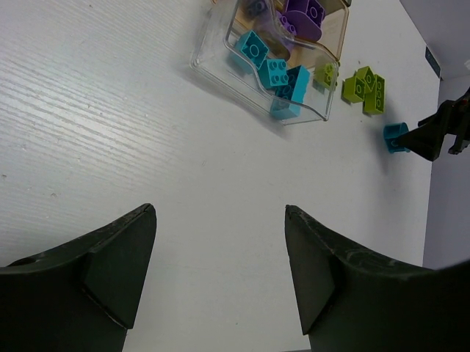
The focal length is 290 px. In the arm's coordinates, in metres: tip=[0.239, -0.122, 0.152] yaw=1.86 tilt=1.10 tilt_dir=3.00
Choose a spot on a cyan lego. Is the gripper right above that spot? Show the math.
Cyan lego: pixel (273, 71)
Spot straight below the gripper: (123, 203)
Offset right in the image ≈ 0.161 m
Offset up in the image ≈ 0.156 m
Image right, in the arm's axes = (cos(yaw), sin(yaw)) = (cos(1.86), sin(1.86)) = (-0.285, 0.958)
Image up, in the arm's axes = (-sin(yaw), cos(yaw)) = (-0.958, -0.285)
Move = offset right × image right + offset up × image up = 0.161 × (-0.285, 0.958) + 0.156 × (-0.958, -0.285) = (-0.195, 0.110) m
Goal = tip + move = (0.239, -0.122) + (-0.195, 0.110) = (0.044, -0.012) m
Distance to move = √((-0.195)² + 0.110²) = 0.224 m
Lined up (within 0.02 m)? 0.224 ≥ 0.02, so no
